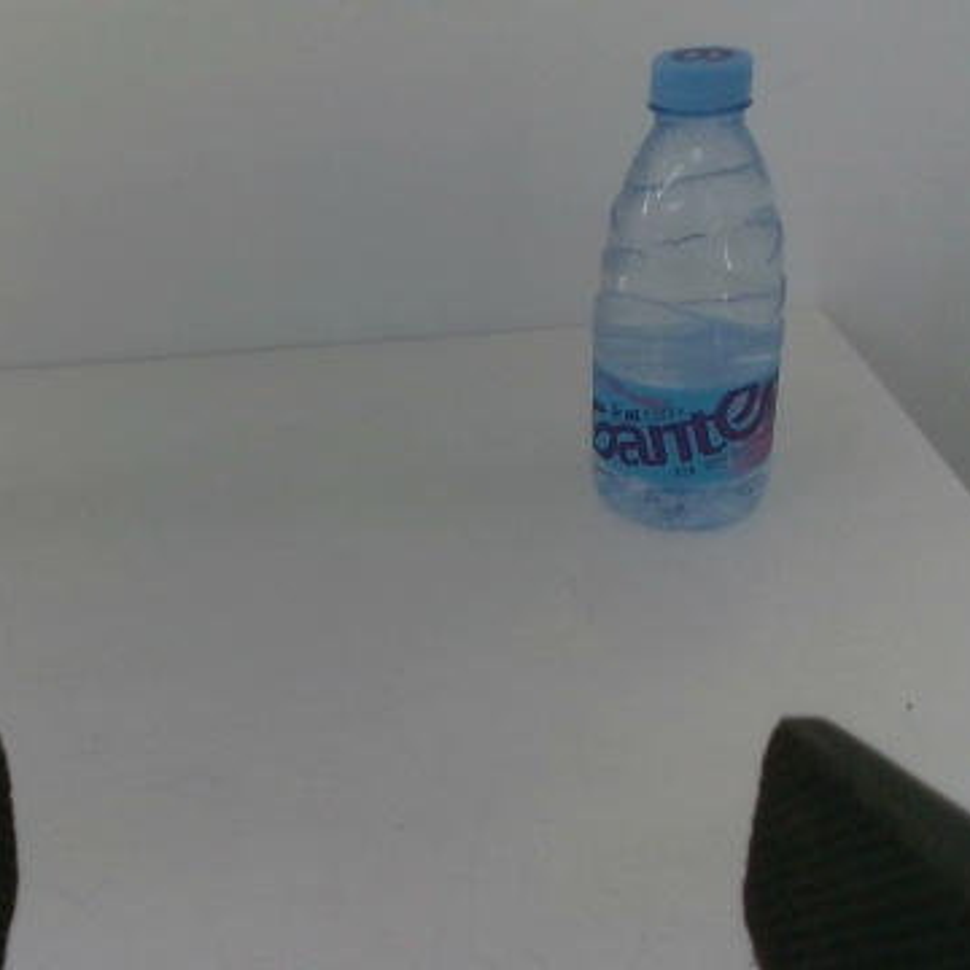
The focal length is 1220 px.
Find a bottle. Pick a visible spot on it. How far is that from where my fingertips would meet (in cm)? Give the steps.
Where the fingertips would meet: pixel (385, 808), depth ≈ 11.9 cm
Bottle: pixel (691, 265), depth ≈ 40.3 cm
Ahead = object depth - fingertip depth = 40.3 - 11.9 = 28.4 cm
Right of the fingertips ≈ 11.6 cm
Down from the fingertips ≈ -10.4 cm
Straight-line distance = √(ahead² + right² + down²) = √(28.4² + 11.6² + (-10.4)²) = 32.4 cm
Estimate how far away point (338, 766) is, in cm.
36.5
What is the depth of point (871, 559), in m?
0.43
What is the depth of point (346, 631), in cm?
42.2
